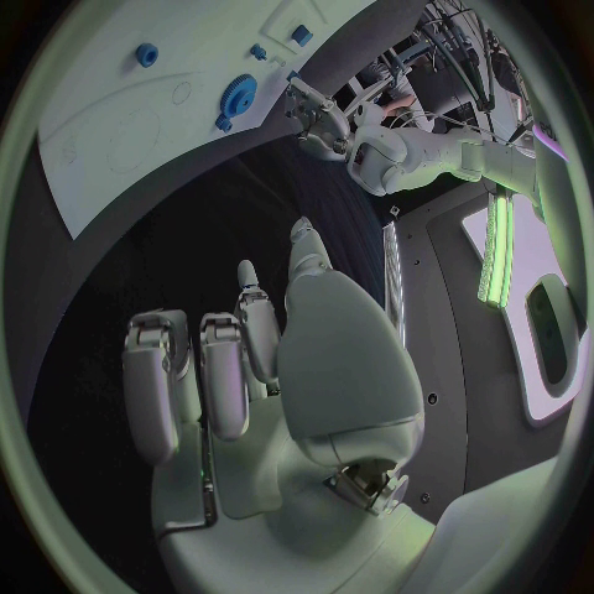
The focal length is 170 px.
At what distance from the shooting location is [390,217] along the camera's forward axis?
2.695m

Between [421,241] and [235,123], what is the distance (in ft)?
8.402

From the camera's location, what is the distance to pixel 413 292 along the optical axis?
1636 mm

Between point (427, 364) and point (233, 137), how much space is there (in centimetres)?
174.7

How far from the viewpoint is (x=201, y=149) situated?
217 mm

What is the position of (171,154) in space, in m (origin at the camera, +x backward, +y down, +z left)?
(-0.156, -0.153, 0.163)

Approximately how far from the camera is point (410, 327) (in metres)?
1.466

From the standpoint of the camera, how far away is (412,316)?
1504 millimetres

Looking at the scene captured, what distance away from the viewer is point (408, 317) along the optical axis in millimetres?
1536

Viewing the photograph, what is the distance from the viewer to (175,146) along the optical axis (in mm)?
152

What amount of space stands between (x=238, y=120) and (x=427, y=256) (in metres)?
2.335

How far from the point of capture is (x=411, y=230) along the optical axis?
217.9 cm

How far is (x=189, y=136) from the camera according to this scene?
162 mm

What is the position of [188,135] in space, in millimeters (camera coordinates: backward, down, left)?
(-158, -174, 141)

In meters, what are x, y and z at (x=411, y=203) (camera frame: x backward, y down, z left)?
(-2.366, -1.336, -2.126)

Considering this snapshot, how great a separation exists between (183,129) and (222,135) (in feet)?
0.333
